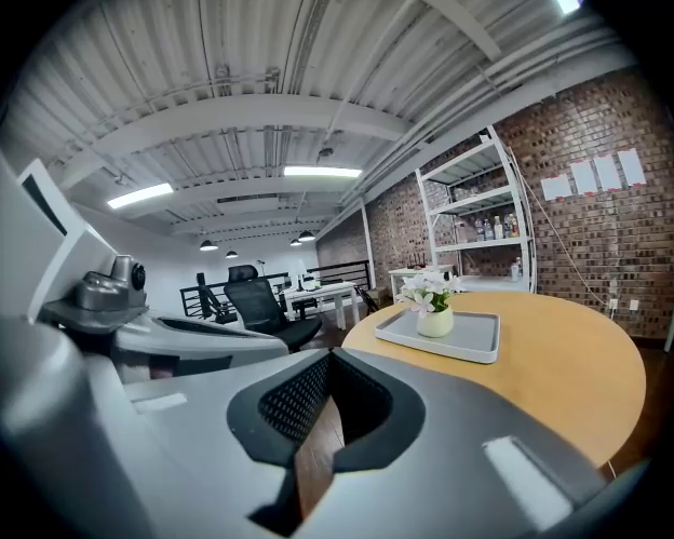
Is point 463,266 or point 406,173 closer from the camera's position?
point 463,266

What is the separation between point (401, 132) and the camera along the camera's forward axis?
71.19 inches

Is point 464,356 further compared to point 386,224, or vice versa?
point 386,224

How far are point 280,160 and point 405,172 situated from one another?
2.29 meters

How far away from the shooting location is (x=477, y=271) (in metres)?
1.78

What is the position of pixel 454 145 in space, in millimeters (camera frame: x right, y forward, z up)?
(1632, 1660, 1727)

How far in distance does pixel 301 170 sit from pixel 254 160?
1125mm

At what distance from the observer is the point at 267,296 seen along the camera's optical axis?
1.64 metres

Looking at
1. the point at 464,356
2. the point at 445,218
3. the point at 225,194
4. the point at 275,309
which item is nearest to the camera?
the point at 464,356

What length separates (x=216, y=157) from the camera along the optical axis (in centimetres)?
198.6

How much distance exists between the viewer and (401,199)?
2.88 metres

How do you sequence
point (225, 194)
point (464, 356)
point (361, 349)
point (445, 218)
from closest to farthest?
point (464, 356), point (361, 349), point (445, 218), point (225, 194)

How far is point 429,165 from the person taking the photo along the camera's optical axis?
214.1cm

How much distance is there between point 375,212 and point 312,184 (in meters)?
1.56

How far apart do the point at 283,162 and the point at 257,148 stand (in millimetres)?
601

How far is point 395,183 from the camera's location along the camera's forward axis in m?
2.90

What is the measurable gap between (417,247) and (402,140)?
1757 mm

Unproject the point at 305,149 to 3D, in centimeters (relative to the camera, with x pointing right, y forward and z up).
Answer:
(-53.9, 240.4, 205.4)

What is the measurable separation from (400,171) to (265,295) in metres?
3.10

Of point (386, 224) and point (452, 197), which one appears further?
point (386, 224)

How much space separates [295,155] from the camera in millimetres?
2498

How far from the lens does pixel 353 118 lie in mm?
1563

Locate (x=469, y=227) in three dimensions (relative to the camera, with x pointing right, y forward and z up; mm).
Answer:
(1770, 1811, 565)
